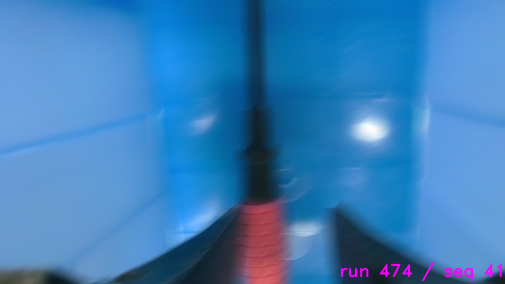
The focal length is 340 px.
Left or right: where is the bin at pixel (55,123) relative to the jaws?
Left.

